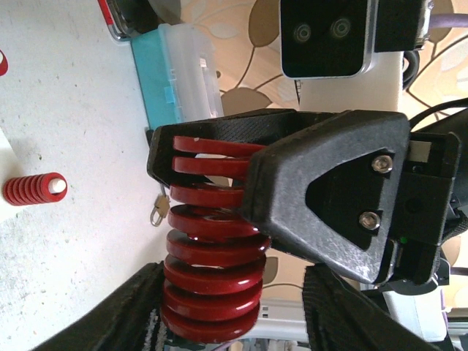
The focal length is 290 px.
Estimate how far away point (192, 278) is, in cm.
7.4
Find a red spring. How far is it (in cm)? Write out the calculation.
Pixel: (41, 188)
Edge pixels: (33, 175), (36, 203)
Span in the image = sqrt((36 - 33)^2 + (203 - 175)^2) = 28 px
Real span ≈ 2.8 cm
Depth = focal length * real span / span in the image = 290 * 2.8 / 28 = 29.0 cm
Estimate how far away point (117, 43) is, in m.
0.52
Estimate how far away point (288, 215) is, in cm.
6.2
